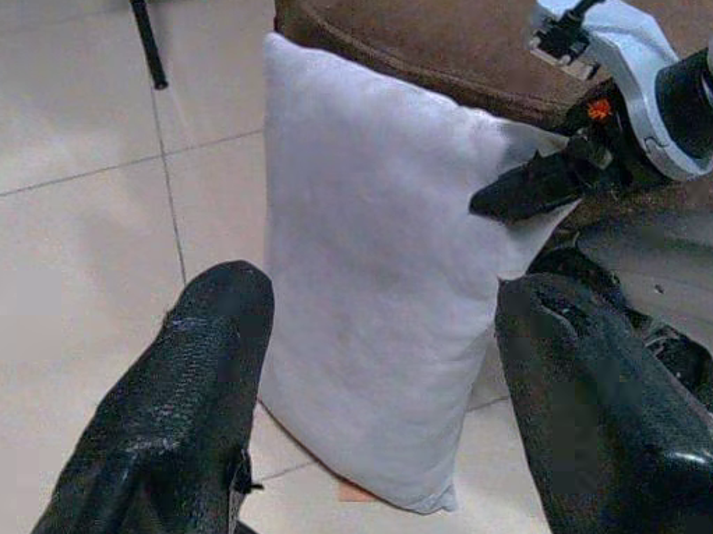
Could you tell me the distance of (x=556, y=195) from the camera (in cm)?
33.1

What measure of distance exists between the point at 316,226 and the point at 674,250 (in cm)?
25.6

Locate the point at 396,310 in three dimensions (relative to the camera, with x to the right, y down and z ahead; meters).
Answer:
(0.031, 0.034, 0.448)

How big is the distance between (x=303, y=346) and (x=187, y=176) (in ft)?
1.595

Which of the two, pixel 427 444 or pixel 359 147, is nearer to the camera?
pixel 359 147

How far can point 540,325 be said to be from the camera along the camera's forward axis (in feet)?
0.272

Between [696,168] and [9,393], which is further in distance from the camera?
[9,393]

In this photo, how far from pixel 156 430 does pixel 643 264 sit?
0.391m

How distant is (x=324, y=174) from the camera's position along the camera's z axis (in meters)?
0.440

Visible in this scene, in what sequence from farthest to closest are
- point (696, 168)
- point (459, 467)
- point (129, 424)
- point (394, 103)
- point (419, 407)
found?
point (459, 467), point (419, 407), point (394, 103), point (696, 168), point (129, 424)

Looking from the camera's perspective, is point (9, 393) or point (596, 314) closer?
point (596, 314)

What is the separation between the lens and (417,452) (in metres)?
0.535

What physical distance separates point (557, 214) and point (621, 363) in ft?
1.052

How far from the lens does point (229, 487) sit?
7.3 cm

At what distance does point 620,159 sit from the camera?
0.967 feet

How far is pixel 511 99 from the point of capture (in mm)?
432

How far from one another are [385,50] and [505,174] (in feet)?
0.591

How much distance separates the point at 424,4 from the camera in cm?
46.3

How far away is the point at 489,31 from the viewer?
0.435 meters

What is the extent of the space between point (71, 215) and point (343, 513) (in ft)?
1.969

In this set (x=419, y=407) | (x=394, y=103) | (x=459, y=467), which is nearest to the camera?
(x=394, y=103)

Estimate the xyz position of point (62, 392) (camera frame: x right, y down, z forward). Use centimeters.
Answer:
(-36.3, 15.5, 69.2)

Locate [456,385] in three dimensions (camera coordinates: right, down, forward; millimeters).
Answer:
(82, 96, 470)
